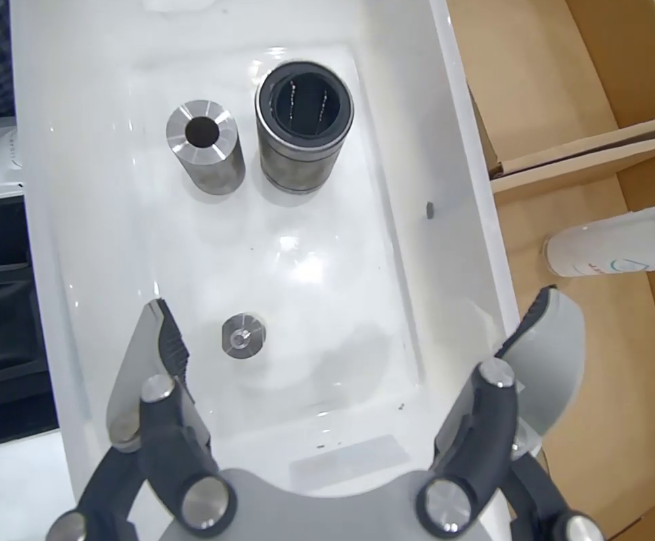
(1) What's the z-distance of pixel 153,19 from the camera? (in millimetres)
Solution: 202 millimetres.
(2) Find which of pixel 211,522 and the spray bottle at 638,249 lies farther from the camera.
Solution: The spray bottle at 638,249.
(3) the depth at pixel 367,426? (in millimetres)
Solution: 230 millimetres.
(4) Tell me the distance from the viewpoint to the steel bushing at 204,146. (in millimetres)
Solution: 192 millimetres.
